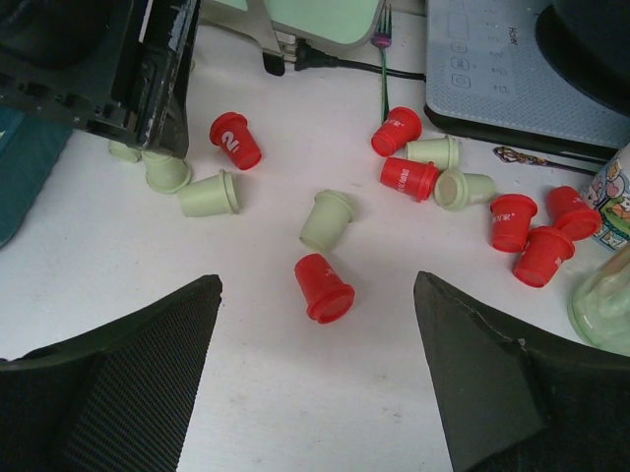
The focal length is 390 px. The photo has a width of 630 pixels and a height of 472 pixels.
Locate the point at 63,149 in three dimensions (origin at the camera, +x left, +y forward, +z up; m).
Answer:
(0.222, 0.334, 0.077)

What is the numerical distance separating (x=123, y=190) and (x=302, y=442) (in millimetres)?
241

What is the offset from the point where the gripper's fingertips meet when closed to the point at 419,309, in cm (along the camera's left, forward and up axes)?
(-4.4, -0.4, -0.9)

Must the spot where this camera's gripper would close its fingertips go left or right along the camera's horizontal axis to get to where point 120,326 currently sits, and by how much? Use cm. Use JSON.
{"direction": "left", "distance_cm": 4.3}

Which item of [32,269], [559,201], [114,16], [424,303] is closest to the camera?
[424,303]

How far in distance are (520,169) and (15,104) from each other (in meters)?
0.393

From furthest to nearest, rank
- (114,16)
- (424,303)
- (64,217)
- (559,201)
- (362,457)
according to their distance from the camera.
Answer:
(559,201), (64,217), (362,457), (114,16), (424,303)

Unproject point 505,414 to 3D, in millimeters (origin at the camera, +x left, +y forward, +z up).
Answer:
(-38, 78, -36)

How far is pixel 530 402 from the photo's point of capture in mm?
68

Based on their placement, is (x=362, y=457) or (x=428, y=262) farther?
(x=428, y=262)

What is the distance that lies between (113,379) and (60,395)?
1.5 centimetres

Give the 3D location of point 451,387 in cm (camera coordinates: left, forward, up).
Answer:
(-3.8, 10.9, -4.3)

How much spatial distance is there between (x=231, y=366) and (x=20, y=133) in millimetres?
216

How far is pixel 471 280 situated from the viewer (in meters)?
0.309

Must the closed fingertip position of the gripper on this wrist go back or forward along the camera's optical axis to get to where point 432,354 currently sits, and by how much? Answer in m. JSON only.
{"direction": "back", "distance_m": 0.021}

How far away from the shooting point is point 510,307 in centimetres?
30.1

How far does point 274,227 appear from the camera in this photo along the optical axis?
317 millimetres

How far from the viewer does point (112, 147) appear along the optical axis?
0.316 metres

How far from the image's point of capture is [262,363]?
264mm

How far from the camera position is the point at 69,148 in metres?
0.336

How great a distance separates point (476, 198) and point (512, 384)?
0.911 feet

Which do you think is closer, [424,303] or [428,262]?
[424,303]

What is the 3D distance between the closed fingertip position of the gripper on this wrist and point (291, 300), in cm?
14.3

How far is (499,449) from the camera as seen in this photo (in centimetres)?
8.1

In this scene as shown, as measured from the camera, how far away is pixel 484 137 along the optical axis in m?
0.360

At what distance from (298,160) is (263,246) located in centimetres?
9.3

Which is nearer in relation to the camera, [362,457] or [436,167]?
[362,457]
